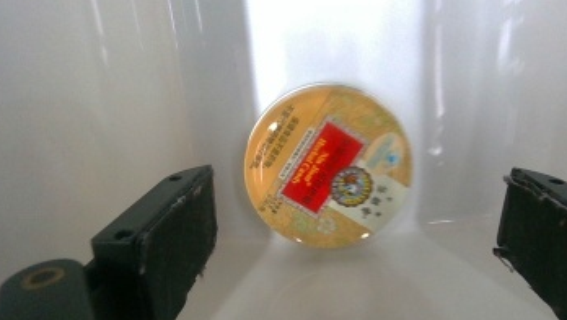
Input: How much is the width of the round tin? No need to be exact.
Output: roughly 66 mm
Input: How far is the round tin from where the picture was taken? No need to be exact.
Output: roughly 142 mm
